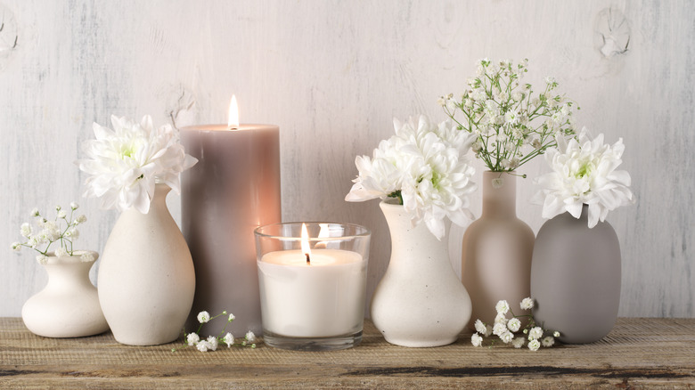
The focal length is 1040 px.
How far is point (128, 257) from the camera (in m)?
0.716
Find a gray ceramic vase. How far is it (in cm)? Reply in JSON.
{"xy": [576, 278], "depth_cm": 71.5}
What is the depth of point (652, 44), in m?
0.805
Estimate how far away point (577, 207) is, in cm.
70.7
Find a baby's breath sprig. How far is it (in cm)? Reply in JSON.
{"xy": [510, 115], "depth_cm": 72.6}
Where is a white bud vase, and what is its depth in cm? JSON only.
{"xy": [146, 275], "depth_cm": 71.4}
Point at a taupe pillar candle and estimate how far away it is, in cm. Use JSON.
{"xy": [229, 217], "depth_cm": 74.4}
